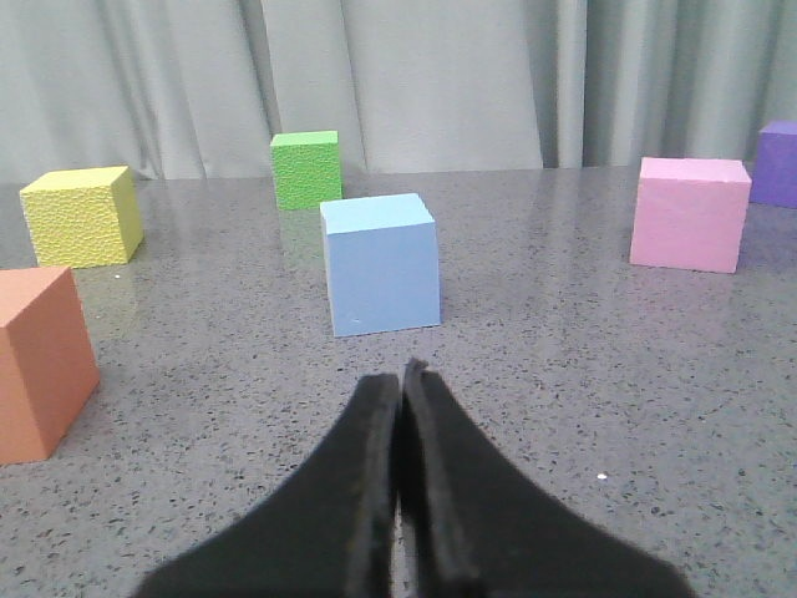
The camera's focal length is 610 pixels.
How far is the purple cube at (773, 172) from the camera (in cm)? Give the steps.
True size: about 6.8 cm
Edge pixels: (773, 122), (773, 204)
Apparent size = 204 - 122 = 82 px
Depth = focal length * true size / apparent size = 610 * 6.8 / 82 = 50.6 cm
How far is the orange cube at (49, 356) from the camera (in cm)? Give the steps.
True size: about 8.0 cm
Edge pixels: (49, 268), (49, 455)
Apparent size = 455 - 268 = 187 px
Depth = focal length * true size / apparent size = 610 * 8.0 / 187 = 26.1 cm
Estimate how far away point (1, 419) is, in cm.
24.0
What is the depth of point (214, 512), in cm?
21.9
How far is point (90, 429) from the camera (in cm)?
26.9
